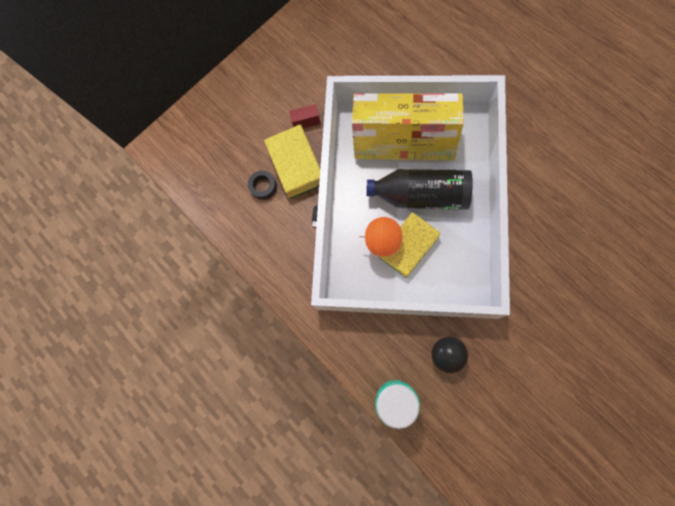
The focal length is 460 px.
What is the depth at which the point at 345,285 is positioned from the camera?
2.616 ft

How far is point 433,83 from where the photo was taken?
2.600 ft

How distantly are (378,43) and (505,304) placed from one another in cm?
55.2

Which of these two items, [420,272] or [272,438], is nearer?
[420,272]

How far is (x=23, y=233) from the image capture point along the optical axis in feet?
6.252

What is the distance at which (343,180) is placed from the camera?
0.839 meters

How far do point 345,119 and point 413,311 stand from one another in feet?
1.257

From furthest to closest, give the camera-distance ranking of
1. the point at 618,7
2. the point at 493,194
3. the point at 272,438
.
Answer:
the point at 272,438
the point at 618,7
the point at 493,194

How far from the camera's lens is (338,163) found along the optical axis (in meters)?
0.848

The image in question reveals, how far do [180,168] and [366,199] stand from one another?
1.178ft

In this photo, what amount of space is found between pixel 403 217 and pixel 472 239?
0.406 ft

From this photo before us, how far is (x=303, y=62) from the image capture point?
2.966 feet

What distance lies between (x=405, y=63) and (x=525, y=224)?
37.8 centimetres

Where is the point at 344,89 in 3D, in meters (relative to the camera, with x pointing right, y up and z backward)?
(0.013, 0.291, -0.826)

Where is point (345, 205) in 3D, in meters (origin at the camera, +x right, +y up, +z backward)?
(0.014, 0.085, -0.829)

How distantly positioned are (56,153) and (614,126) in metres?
2.053

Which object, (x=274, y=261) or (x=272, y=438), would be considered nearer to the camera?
(x=274, y=261)

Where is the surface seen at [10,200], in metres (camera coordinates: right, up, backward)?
(-1.373, 0.221, -1.945)

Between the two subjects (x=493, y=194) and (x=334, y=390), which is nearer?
(x=493, y=194)

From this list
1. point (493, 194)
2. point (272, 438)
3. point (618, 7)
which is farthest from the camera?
point (272, 438)

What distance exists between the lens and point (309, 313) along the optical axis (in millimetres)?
796

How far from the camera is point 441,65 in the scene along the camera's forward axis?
87.4cm

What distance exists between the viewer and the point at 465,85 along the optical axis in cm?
79.2
